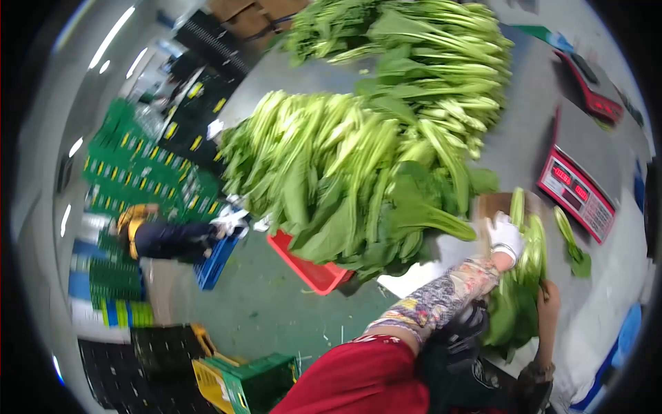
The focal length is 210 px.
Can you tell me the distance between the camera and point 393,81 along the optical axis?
0.457 metres

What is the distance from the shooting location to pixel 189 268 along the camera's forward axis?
2066 millimetres

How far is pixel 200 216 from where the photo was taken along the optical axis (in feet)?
5.513

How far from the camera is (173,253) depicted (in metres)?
1.671

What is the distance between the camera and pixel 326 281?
1.255 m

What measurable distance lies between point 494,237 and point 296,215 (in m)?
0.403

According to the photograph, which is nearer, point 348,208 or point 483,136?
point 348,208

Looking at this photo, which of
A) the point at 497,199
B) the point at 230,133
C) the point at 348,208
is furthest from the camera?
the point at 230,133

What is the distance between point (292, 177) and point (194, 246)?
6.608 ft

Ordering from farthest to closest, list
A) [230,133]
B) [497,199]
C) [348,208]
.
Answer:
[230,133] → [497,199] → [348,208]

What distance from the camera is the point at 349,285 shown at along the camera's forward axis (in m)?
1.365

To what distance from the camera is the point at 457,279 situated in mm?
293

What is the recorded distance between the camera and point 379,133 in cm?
39.5

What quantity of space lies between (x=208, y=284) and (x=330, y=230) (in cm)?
227.8

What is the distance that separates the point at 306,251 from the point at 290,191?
11.8cm

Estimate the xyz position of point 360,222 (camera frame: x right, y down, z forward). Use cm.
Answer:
(4.2, 2.3, 38.0)

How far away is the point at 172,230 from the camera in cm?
139.4

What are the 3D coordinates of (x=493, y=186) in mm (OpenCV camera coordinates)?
(386, -59, 416)

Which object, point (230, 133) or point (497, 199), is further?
point (230, 133)

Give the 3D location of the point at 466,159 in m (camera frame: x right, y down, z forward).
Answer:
(0.325, -0.127, 0.452)

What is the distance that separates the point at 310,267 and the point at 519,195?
1.222 metres

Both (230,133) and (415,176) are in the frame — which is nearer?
(415,176)

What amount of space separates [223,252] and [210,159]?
91.5 centimetres
